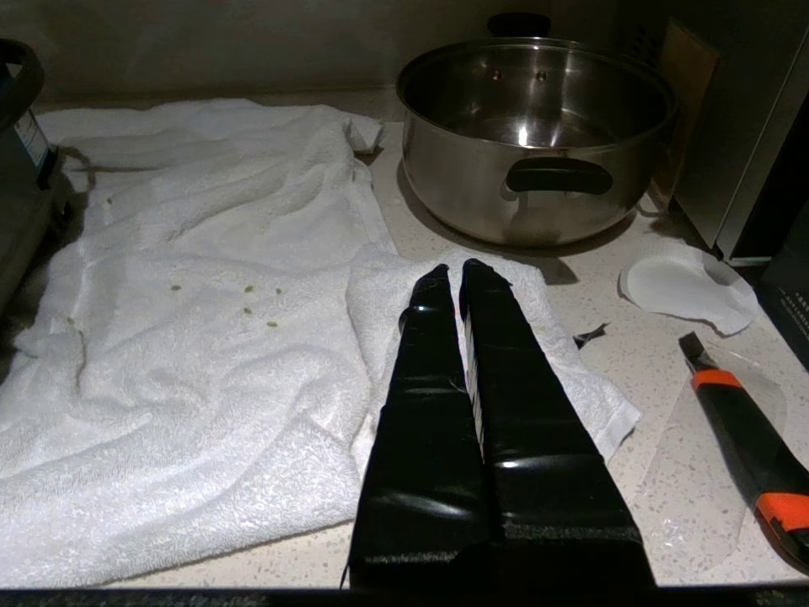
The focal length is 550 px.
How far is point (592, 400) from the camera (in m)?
0.34
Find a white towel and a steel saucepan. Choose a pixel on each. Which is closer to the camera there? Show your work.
White towel: at (216, 337), depth ≈ 42.0 cm
Steel saucepan: at (537, 127), depth ≈ 59.8 cm
Depths: 42.0 < 59.8
Closer: white towel
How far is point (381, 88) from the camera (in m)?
0.71
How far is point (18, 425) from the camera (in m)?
0.36
